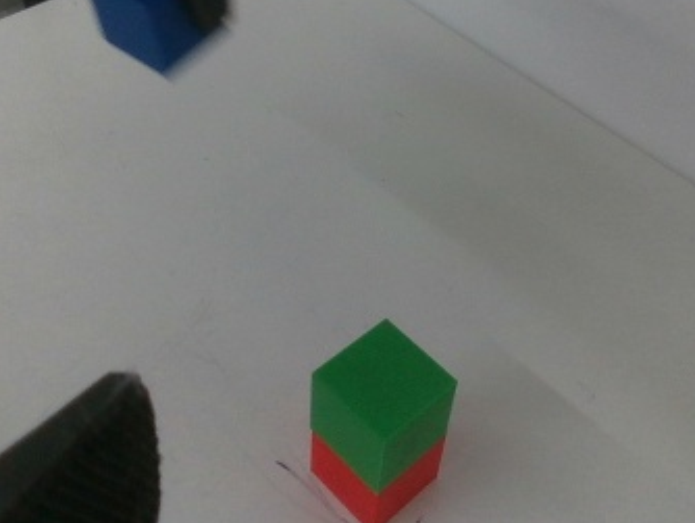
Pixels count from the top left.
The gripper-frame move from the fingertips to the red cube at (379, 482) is 0.5 in left, 8.2 in down and 10.5 in forward.
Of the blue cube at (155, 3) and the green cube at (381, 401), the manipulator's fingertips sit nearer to the green cube.
